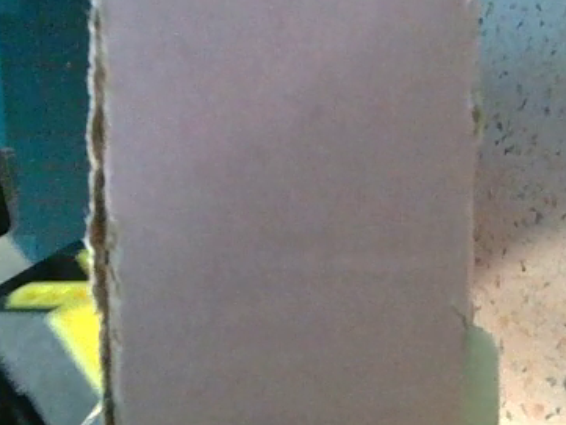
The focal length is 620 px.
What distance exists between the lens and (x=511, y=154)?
174 mm

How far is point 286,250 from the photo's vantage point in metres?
0.053

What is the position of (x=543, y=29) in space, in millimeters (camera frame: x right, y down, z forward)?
(69, -49, 161)

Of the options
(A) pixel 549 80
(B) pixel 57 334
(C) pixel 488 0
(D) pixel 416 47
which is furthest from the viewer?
(B) pixel 57 334

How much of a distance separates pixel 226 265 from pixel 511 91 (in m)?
0.144

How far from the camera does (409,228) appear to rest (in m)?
0.053

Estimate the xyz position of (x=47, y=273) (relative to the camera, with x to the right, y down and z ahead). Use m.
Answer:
(-0.101, 0.026, 0.268)

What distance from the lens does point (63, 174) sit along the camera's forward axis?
0.671 metres

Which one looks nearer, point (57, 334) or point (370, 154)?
point (370, 154)

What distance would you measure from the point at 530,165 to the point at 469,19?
0.415 feet

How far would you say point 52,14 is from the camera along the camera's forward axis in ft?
2.038

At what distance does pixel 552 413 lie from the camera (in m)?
0.163

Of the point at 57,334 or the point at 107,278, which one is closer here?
the point at 107,278

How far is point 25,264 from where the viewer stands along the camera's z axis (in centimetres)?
27.1

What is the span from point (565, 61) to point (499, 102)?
2.6 cm

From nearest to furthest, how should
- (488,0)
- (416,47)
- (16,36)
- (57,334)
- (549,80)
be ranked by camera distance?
1. (416,47)
2. (549,80)
3. (488,0)
4. (57,334)
5. (16,36)

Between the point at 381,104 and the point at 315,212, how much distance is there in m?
0.011

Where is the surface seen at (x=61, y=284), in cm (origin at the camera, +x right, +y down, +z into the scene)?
(-8.7, 2.8, 24.3)

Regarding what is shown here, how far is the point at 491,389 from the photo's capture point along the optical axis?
62 mm

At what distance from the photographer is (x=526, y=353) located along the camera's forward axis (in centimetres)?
17.2

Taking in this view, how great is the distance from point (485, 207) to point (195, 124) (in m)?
0.151

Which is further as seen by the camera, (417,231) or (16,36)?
(16,36)

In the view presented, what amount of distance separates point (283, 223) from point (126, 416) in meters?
0.022
